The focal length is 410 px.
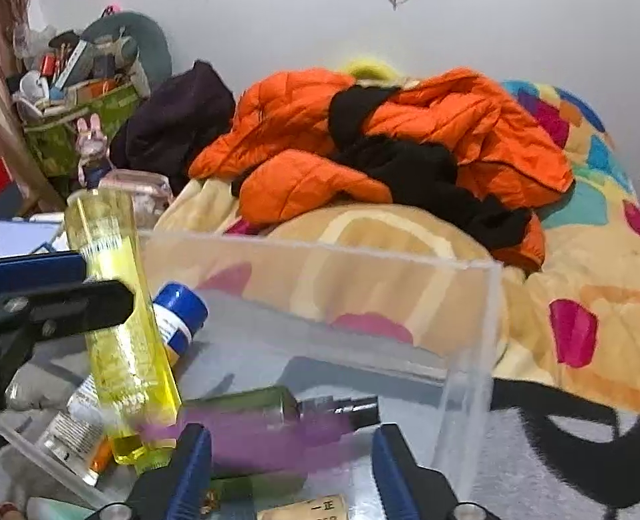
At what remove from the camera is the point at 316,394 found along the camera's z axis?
223mm

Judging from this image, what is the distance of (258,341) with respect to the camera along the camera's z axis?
26.2 centimetres

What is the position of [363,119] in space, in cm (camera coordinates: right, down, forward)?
(7.1, -22.9, 64.1)

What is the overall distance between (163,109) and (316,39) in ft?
3.01

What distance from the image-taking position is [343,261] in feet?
0.69

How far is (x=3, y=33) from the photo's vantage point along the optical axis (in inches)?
53.67

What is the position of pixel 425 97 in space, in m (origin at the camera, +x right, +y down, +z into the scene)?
(0.194, -0.303, 0.701)

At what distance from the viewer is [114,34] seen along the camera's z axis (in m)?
1.52

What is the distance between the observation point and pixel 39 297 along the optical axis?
0.11 meters

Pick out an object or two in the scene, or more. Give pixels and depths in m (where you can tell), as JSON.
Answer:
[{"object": "green spray bottle", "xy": [276, 405], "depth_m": 0.173}, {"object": "yellow bottle", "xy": [125, 331]}, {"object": "blue-capped tube", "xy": [179, 318], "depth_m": 0.245}, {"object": "clear plastic box", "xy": [469, 345]}]

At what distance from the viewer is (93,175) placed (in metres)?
1.04

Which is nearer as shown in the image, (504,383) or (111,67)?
(504,383)

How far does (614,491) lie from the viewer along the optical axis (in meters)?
0.14

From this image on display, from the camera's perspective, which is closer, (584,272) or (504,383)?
(504,383)

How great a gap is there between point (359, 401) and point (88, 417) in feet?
0.51

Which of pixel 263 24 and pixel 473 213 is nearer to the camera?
pixel 473 213

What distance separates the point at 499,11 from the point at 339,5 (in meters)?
0.62

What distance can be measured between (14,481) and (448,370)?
0.28 metres
